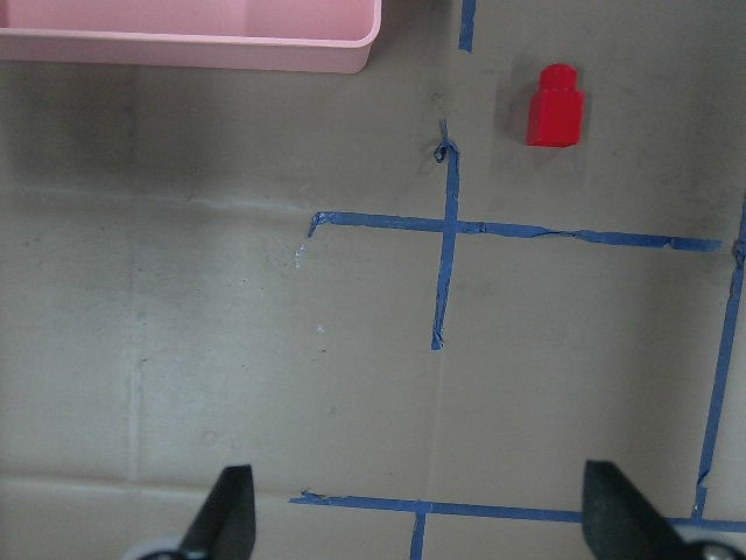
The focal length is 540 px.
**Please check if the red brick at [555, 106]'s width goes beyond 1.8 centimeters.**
Yep.

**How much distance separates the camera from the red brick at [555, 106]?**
39 centimeters.

